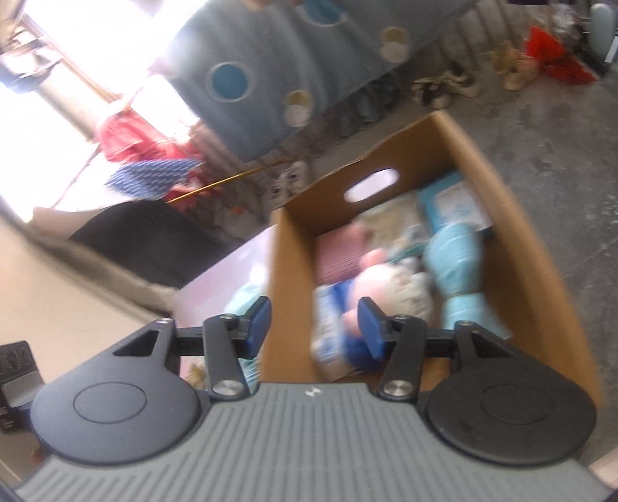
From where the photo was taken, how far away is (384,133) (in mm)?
1307

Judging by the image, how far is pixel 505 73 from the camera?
2.935 feet

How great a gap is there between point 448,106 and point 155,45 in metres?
1.486

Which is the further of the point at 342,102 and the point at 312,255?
the point at 342,102

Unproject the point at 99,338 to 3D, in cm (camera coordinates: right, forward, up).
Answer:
(-55.2, 56.4, -25.9)

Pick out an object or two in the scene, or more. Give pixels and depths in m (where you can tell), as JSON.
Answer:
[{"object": "blue packet", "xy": [450, 205], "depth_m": 0.354}, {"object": "light blue rolled towel", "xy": [458, 267], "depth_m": 0.266}, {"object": "red striped cloth", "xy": [334, 255], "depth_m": 0.438}, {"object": "brown cardboard box", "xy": [514, 247]}]

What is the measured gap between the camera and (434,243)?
301 mm

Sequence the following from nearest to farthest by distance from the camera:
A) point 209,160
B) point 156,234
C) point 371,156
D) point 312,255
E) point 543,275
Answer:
point 543,275
point 371,156
point 312,255
point 156,234
point 209,160

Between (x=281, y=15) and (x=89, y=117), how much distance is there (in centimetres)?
137.5

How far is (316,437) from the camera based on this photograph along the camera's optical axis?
0.043m

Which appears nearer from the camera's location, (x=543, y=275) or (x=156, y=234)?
(x=543, y=275)

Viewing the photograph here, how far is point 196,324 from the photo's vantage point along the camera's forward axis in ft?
2.209

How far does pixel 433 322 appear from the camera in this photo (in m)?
0.288

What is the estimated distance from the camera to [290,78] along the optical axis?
120.4 centimetres

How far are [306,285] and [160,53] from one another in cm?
135.0

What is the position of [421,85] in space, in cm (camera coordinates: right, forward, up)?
(50.3, 115.0, 71.4)

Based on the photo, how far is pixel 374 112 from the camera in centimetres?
136.1

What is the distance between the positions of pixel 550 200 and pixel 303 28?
1151 mm
